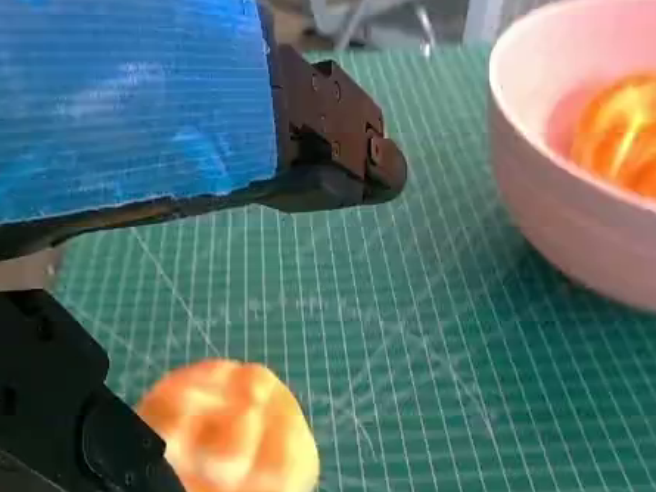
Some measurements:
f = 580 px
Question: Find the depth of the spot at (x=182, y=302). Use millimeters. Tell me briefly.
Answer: In camera coordinates, the spot at (x=182, y=302) has a depth of 300 mm.

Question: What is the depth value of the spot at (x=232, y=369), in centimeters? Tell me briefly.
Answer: From the lens, the spot at (x=232, y=369) is about 21.5 cm away.

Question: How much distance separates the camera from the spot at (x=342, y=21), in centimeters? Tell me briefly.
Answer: The spot at (x=342, y=21) sits 127.3 cm from the camera.

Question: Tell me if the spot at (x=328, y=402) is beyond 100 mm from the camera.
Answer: Yes.

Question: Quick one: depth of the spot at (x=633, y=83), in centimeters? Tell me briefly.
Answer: Along the camera's viewing axis, the spot at (x=633, y=83) is 31.9 cm out.

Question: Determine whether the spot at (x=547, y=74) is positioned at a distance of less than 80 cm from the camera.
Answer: Yes.

